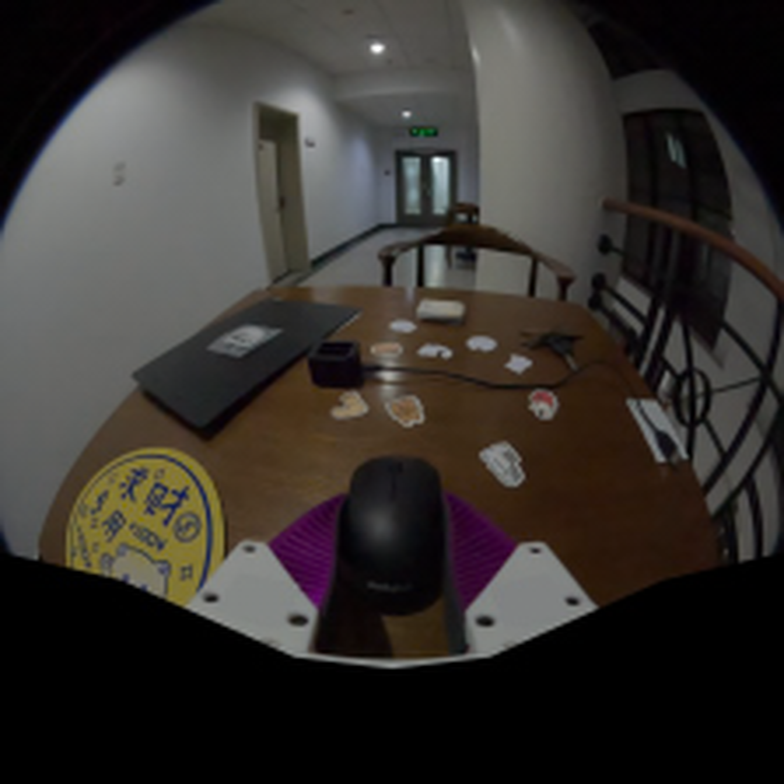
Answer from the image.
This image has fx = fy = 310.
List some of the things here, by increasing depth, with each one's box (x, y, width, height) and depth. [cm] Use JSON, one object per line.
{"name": "paper sticker", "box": [480, 441, 45, 45], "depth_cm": 23.1}
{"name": "paper sticker", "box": [385, 396, 39, 31], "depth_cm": 28.3}
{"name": "paper sticker", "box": [528, 388, 32, 32], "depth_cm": 28.3}
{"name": "paper sticker", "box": [332, 392, 36, 28], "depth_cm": 29.3}
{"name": "small black box", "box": [308, 343, 56, 45], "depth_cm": 30.4}
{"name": "black laptop", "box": [133, 301, 227, 137], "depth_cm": 31.9}
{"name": "paper sticker", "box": [504, 354, 28, 20], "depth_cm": 34.8}
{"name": "paper sticker", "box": [416, 343, 36, 17], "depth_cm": 37.0}
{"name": "paper sticker", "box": [466, 336, 31, 18], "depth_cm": 38.2}
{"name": "paper sticker", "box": [206, 326, 74, 31], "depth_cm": 39.1}
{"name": "wooden chair", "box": [378, 224, 196, 77], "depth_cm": 106.6}
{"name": "wooden chair", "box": [444, 203, 36, 59], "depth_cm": 344.0}

